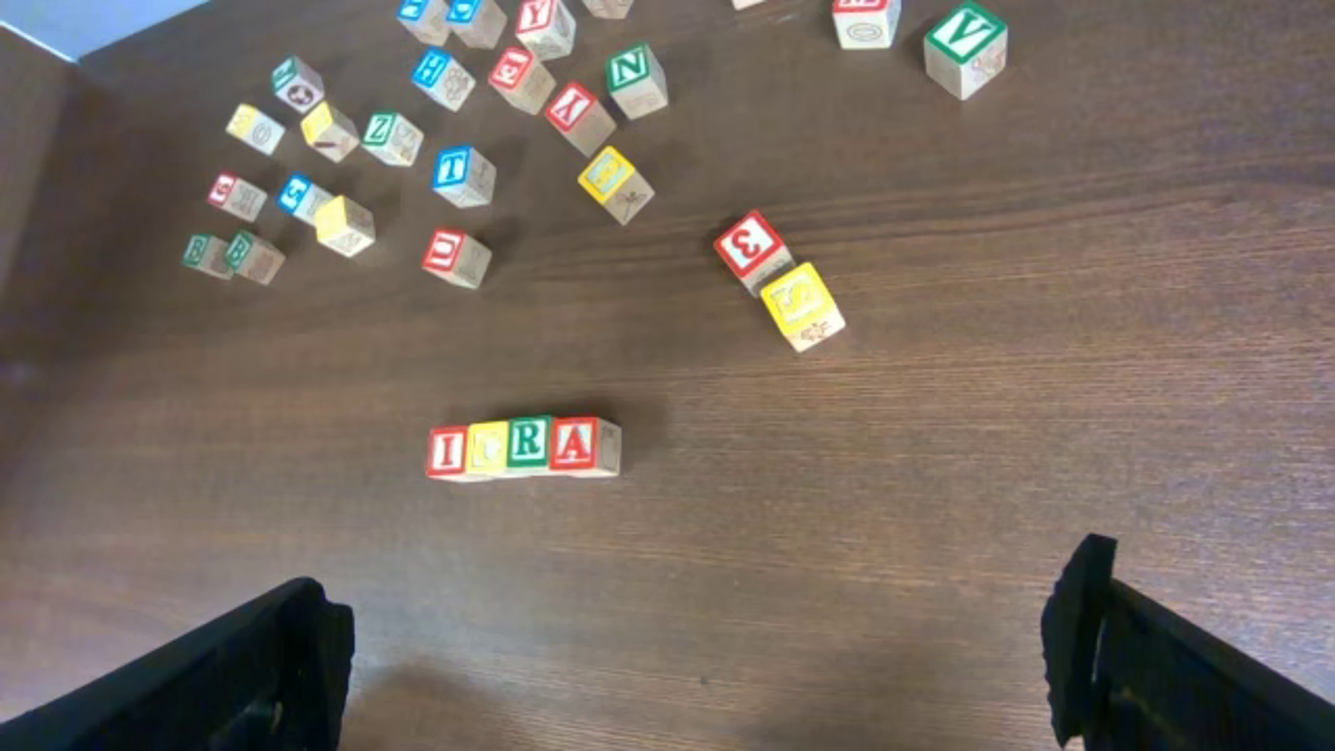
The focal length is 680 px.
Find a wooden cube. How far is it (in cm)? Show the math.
Position in the image: (455, 259)
Edges: (429, 244), (485, 272)
Apparent span = √((485 − 429)² + (272 − 244)²) = 63 px
Actual span ≈ 4.2 cm
Distance = focal length × actual span ÷ apparent span = 680 × 4.2 ÷ 63 = 45.3 cm
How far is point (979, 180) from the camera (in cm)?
36.1
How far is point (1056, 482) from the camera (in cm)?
30.9
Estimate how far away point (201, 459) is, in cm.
56.3
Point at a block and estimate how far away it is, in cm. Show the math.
Position in the image: (799, 301)
Edges: (783, 275), (823, 341)
Apparent span = √((823 − 783)² + (341 − 275)²) = 77 px
Actual span ≈ 4.1 cm
Distance = focal length × actual span ÷ apparent span = 680 × 4.1 ÷ 77 = 36.2 cm
